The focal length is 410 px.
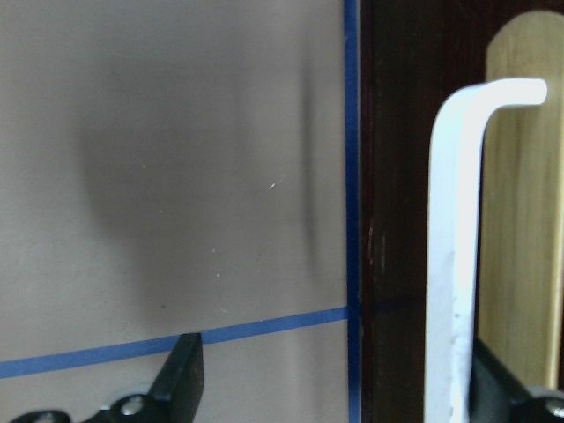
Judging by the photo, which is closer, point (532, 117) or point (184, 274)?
point (532, 117)

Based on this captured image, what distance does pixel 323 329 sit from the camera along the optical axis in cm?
30.0

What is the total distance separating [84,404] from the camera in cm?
25.1

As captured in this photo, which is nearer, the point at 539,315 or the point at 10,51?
the point at 539,315

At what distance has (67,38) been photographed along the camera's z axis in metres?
0.223

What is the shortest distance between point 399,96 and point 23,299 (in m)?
0.250

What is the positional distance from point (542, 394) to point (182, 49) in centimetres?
23.8

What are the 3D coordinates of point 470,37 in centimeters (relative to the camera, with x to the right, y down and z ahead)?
(9.1, -8.7, 20.7)

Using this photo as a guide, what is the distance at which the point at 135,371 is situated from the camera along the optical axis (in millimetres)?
259

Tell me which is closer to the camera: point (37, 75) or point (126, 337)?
point (37, 75)

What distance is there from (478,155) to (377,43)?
0.503 feet

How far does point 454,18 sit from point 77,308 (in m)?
0.267

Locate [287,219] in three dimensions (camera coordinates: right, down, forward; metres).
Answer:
(-0.001, 0.006, 0.280)

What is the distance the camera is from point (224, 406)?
0.283 metres

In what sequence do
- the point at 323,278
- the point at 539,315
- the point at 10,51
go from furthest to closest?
the point at 323,278, the point at 10,51, the point at 539,315

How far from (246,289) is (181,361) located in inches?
6.25

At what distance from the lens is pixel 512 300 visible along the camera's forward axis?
14.6 centimetres

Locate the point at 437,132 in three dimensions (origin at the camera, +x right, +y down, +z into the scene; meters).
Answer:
(0.049, -0.026, 0.137)

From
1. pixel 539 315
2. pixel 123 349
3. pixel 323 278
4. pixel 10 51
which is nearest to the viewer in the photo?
pixel 539 315

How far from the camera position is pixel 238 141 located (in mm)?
262

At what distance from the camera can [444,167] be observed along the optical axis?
0.439 ft

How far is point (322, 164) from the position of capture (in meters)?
0.282

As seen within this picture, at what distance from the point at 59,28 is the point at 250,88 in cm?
10.9
